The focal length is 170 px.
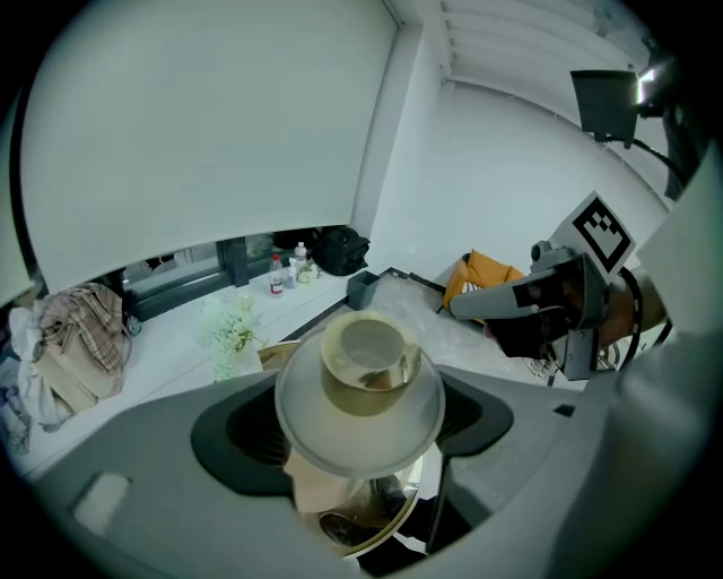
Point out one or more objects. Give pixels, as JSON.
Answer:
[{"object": "small container", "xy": [359, 399]}]

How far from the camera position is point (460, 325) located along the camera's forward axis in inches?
63.46

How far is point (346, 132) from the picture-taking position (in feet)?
2.800

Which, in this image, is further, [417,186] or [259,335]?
[417,186]

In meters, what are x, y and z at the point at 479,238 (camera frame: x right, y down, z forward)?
(1.419, -0.564, 1.709)

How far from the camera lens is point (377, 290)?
189.5 centimetres

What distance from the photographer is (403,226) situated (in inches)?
77.01

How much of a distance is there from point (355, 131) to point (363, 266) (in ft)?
3.193

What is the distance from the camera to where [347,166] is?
102.3 cm

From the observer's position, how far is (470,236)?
1756mm

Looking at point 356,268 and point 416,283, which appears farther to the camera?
point 416,283

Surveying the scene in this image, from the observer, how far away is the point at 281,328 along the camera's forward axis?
2.992 feet

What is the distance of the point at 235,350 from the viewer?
23.7cm

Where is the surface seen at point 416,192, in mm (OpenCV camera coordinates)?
(698, -1114, 1829)

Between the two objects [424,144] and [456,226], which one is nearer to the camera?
[424,144]

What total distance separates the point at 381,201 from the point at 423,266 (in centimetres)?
121.2

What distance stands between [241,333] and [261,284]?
2.411 ft

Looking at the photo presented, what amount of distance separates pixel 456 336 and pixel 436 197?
1.547 metres
